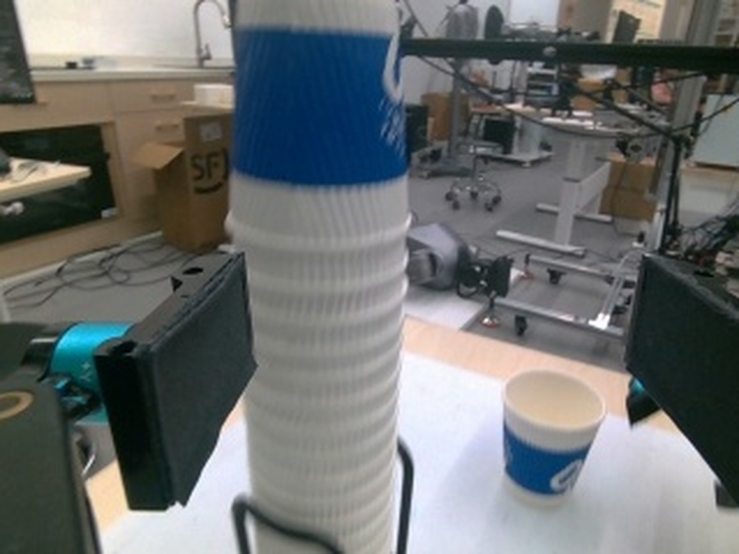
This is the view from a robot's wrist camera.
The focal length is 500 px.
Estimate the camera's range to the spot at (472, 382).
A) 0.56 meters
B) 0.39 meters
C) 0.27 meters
A) 0.56 meters
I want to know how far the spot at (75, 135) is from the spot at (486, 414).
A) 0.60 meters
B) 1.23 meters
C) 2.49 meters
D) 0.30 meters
C) 2.49 meters
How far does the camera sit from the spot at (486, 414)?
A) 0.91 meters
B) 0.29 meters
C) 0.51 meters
C) 0.51 meters
